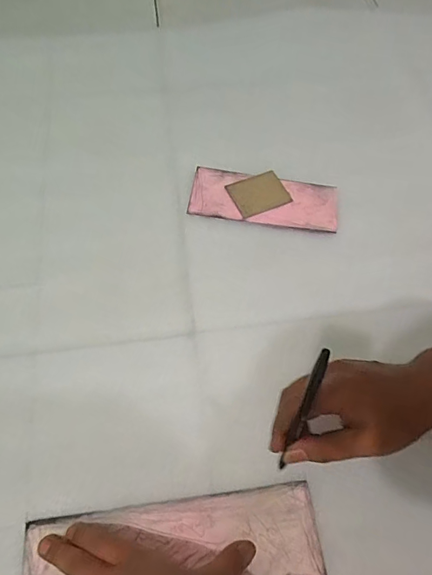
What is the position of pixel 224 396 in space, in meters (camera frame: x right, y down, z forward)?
(0.009, 0.111, 0.421)

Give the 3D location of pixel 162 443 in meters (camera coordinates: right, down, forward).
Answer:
(-0.052, 0.150, 0.396)

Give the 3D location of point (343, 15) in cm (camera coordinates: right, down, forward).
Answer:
(21.5, -46.1, 70.0)

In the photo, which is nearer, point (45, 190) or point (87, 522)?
point (87, 522)

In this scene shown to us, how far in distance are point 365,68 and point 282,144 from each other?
0.627ft

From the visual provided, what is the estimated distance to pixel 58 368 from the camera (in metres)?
0.42

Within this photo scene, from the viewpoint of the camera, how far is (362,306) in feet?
1.54

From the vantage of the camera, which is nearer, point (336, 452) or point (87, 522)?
point (336, 452)

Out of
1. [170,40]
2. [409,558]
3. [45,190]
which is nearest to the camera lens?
[409,558]

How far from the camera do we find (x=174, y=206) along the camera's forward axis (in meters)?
0.52

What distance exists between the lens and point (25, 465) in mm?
387

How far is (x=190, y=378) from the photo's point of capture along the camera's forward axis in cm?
42.7

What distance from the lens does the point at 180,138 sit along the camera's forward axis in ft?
1.90

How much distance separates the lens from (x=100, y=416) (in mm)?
407

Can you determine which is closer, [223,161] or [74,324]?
[74,324]

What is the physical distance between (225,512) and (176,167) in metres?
0.41

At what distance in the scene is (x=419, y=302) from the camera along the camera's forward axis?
18.58 inches

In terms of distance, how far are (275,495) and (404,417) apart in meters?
0.14

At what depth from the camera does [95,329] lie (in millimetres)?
445

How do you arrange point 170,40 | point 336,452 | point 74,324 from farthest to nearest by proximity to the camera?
point 170,40 → point 74,324 → point 336,452

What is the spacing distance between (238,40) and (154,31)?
0.14 meters

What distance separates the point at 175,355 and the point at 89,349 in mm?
91

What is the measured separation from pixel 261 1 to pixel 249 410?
0.72 m
